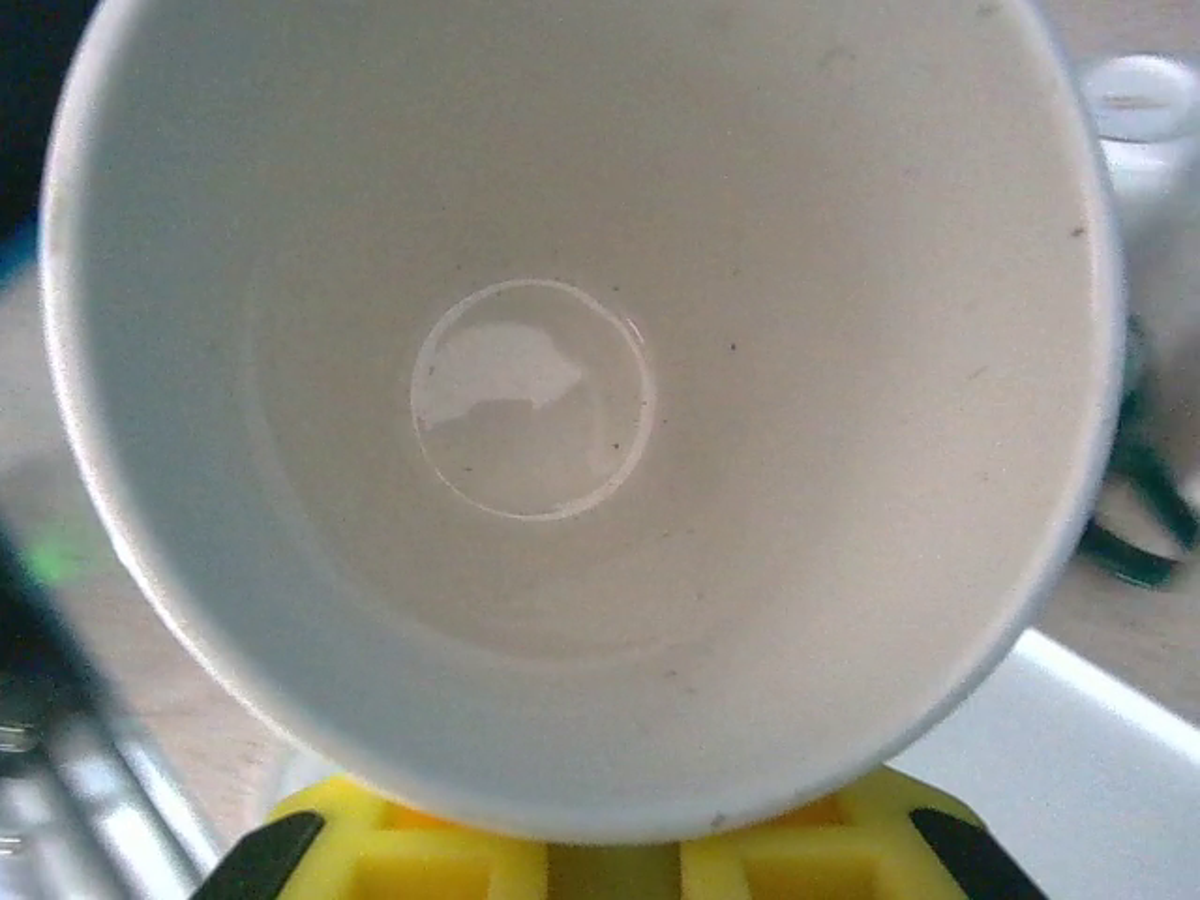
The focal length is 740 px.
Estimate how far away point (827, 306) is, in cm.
8.8
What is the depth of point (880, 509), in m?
0.074
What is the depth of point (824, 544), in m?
0.077
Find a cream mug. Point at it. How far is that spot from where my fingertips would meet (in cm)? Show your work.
Where the fingertips would meet: pixel (613, 730), depth ≈ 9.3 cm
Cream mug: pixel (589, 398), depth ≈ 14.2 cm
Forward = object depth - fingertip depth = 14.2 - 9.3 = 4.9 cm
Right of the fingertips ≈ -0.4 cm
Down from the fingertips ≈ -4.6 cm
Straight-line distance = √(forward² + right² + down²) = √(4.9² + (-0.4)² + (-4.6)²) = 6.7 cm
